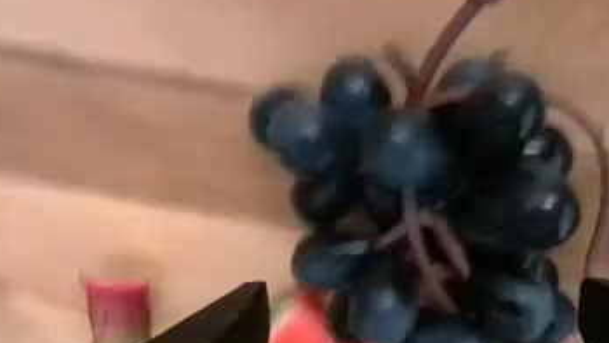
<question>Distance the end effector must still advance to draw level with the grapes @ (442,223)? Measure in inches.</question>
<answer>1.3</answer>
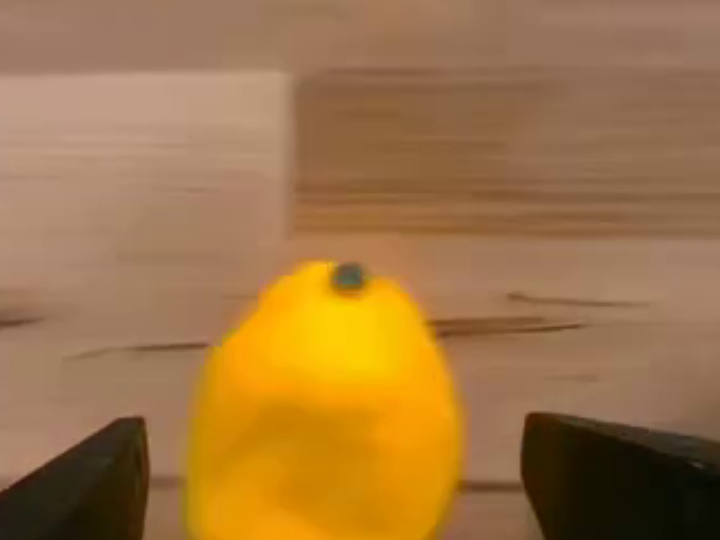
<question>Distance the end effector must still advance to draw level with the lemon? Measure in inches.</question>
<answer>0.6</answer>
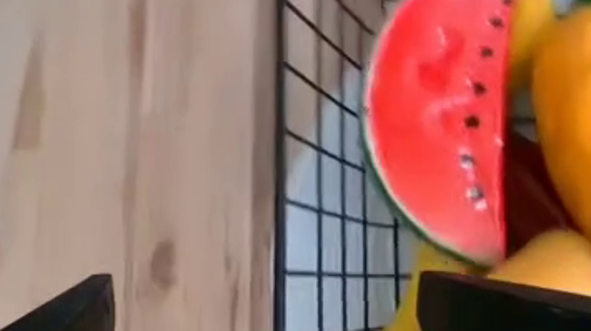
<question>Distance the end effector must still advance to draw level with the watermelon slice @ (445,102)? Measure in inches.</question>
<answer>5.8</answer>
